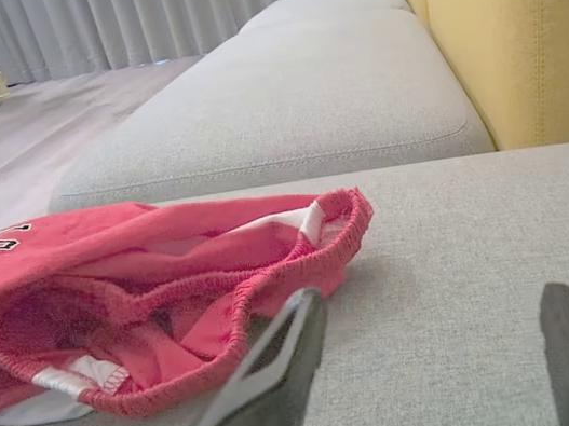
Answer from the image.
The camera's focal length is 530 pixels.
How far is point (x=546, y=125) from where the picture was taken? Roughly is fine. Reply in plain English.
From the viewpoint of this photo, point (x=546, y=125) is 54 cm away.

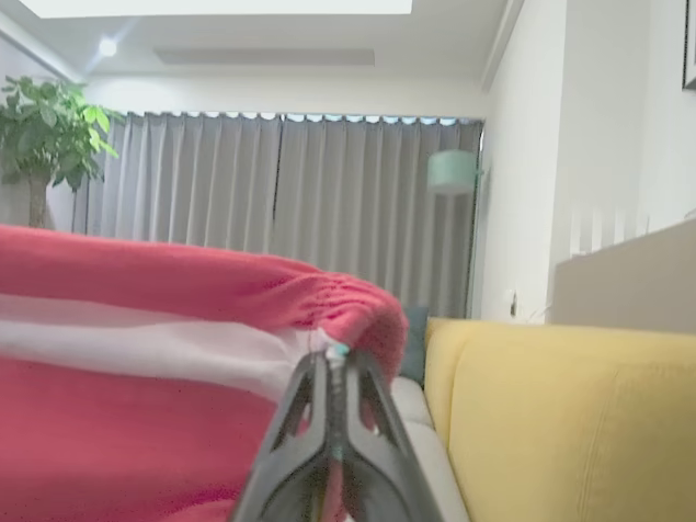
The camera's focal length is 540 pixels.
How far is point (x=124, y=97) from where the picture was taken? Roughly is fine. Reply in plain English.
From the viewpoint of this photo, point (x=124, y=97) is 418 cm away.

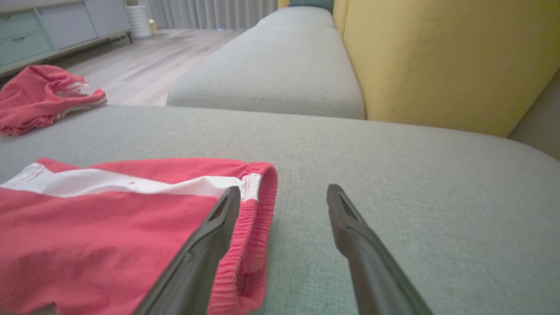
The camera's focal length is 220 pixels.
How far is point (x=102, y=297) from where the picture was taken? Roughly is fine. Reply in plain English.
From the viewpoint of this photo, point (x=102, y=297) is 15 cm away.

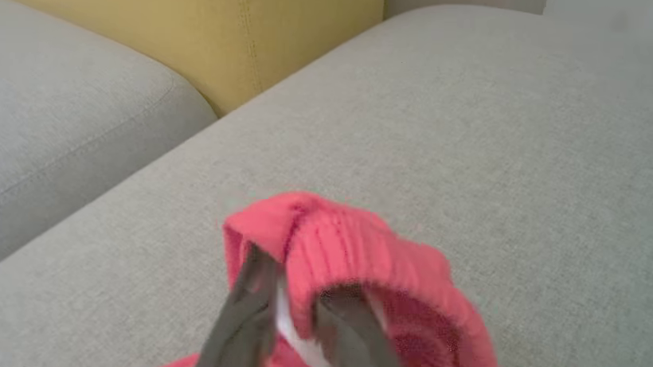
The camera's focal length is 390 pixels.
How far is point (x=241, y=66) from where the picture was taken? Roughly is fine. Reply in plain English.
From the viewpoint of this photo, point (x=241, y=66) is 49 cm away.

